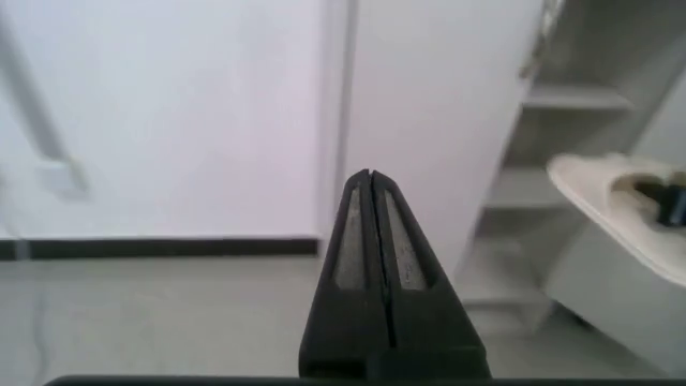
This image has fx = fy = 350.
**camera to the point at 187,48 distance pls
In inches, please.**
26.3 inches.

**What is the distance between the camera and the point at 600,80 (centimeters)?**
64.8 centimeters.

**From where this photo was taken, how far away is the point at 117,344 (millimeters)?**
778 millimeters.

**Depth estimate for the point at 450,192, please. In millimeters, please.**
570 millimeters.

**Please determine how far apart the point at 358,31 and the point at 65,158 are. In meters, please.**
0.726 meters.

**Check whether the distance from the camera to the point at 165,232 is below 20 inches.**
Nope.

